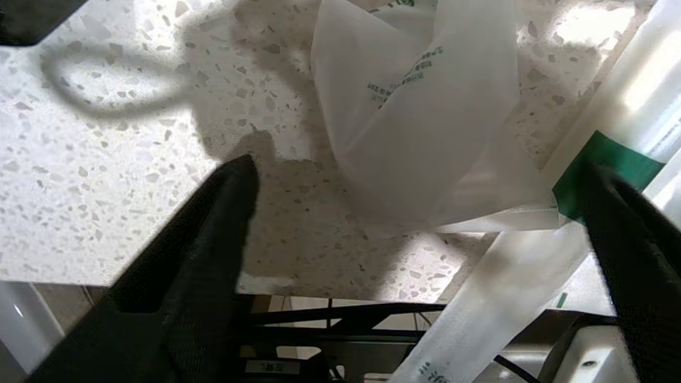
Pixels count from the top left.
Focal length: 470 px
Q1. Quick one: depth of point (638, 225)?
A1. 98 mm

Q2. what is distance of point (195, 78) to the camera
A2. 141 mm

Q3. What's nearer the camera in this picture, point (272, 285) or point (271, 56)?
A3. Point (271, 56)

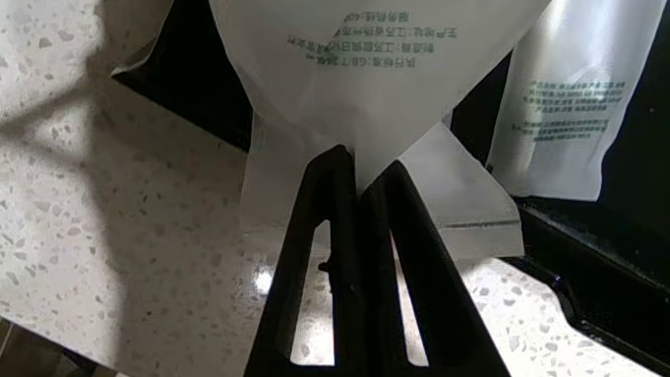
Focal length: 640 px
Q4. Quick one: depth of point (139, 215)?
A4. 208 mm

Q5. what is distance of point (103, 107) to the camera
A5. 192 mm

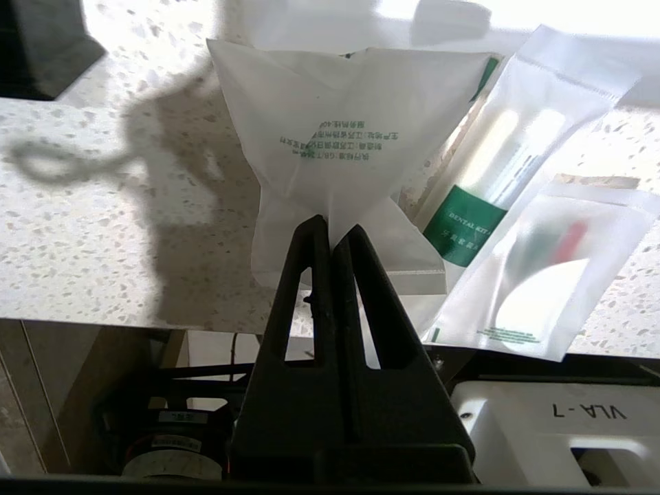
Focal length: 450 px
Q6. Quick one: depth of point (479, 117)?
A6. 170 mm

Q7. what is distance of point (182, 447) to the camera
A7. 340 mm

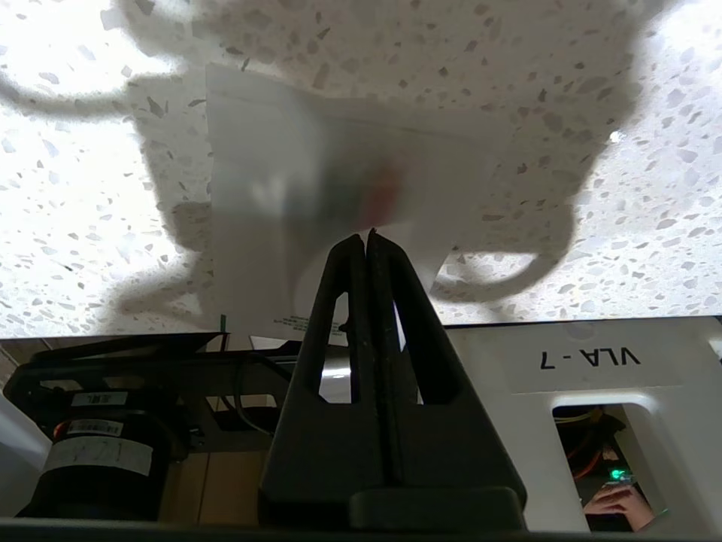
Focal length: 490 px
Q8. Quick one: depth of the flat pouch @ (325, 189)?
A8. 124 mm

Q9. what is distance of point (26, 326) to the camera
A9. 168 mm

